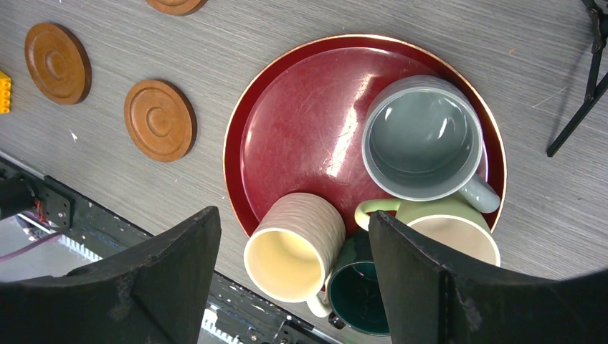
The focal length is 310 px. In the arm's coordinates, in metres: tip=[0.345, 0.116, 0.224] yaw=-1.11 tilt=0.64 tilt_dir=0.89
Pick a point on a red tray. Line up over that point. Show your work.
Red tray: pixel (292, 143)
Where the gripper would land: (353, 137)
Offset right in the image ≈ -0.072 m
Offset up in the image ≈ -0.011 m
Image right, in the arm's axes = (cos(yaw), sin(yaw)) = (cos(-1.11), sin(-1.11)) = (0.445, -0.896)
Image up, in the arm's axes = (-sin(yaw), cos(yaw)) = (0.896, 0.445)
Move = offset right × image right + offset up × image up = -0.072 × (0.445, -0.896) + (-0.011) × (0.896, 0.445) = (-0.042, 0.060) m
Goal = tip + move = (0.345, 0.116) + (-0.042, 0.060) = (0.303, 0.176) m
Distance to move = √((-0.042)² + 0.060²) = 0.073 m
Already lined up (within 0.02 m)? 0.073 ≥ 0.02, so no
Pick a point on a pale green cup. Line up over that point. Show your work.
Pale green cup: pixel (444, 218)
Where the gripper would land: (353, 137)
Offset right in the image ≈ 0.088 m
Offset up in the image ≈ -0.049 m
Image right, in the arm's axes = (cos(yaw), sin(yaw)) = (cos(-1.11), sin(-1.11)) = (0.445, -0.896)
Image up, in the arm's axes = (-sin(yaw), cos(yaw)) = (0.896, 0.445)
Move = offset right × image right + offset up × image up = 0.088 × (0.445, -0.896) + (-0.049) × (0.896, 0.445) = (-0.005, -0.101) m
Goal = tip + move = (0.345, 0.116) + (-0.005, -0.101) = (0.340, 0.015) m
Distance to move = √((-0.005)² + (-0.101)²) = 0.101 m
Already lined up (within 0.02 m)? 0.101 ≥ 0.02, so no
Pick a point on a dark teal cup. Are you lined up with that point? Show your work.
Dark teal cup: pixel (353, 287)
Where the gripper would land: (353, 137)
Offset right in the image ≈ 0.013 m
Offset up in the image ≈ -0.170 m
Image right, in the arm's axes = (cos(yaw), sin(yaw)) = (cos(-1.11), sin(-1.11)) = (0.445, -0.896)
Image up, in the arm's axes = (-sin(yaw), cos(yaw)) = (0.896, 0.445)
Move = offset right × image right + offset up × image up = 0.013 × (0.445, -0.896) + (-0.170) × (0.896, 0.445) = (-0.147, -0.087) m
Goal = tip + move = (0.345, 0.116) + (-0.147, -0.087) = (0.198, 0.029) m
Distance to move = √((-0.147)² + (-0.087)²) = 0.171 m
Lined up (within 0.02 m)? 0.171 ≥ 0.02, so no
